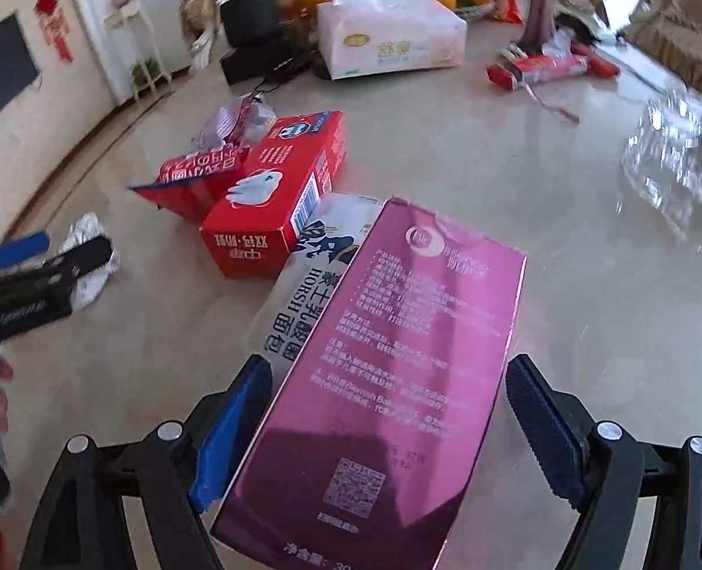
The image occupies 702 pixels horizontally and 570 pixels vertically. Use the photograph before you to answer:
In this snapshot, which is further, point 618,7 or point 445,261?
point 618,7

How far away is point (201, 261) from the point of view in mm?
194

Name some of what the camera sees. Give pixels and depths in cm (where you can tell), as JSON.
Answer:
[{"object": "red snack bag", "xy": [195, 176], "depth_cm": 17.2}, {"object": "white bread wrapper", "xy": [305, 292], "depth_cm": 13.3}, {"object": "paper", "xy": [91, 234]}, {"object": "tissue box", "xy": [391, 38], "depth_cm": 26.3}, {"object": "shiny pink carton", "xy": [385, 378], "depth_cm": 9.2}, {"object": "red carton", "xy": [276, 188], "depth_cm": 15.9}]

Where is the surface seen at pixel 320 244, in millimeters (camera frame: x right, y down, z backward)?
(-13, -17, -150)

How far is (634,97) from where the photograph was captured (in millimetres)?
219

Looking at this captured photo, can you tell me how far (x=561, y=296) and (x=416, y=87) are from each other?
9.38 inches

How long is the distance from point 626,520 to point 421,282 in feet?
0.283

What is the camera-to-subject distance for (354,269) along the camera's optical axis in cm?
10.7

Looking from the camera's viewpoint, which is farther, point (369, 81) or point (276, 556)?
point (369, 81)

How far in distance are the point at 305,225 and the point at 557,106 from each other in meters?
0.227

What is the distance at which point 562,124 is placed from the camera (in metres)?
0.205

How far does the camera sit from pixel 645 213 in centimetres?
14.2

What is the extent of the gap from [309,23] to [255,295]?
1.552 feet

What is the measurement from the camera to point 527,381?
0.294ft

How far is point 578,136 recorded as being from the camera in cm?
19.4

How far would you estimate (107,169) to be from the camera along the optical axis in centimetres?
35.0

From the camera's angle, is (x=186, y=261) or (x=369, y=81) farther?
(x=369, y=81)

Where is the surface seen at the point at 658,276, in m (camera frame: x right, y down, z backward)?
(0.143, -0.002, -0.120)
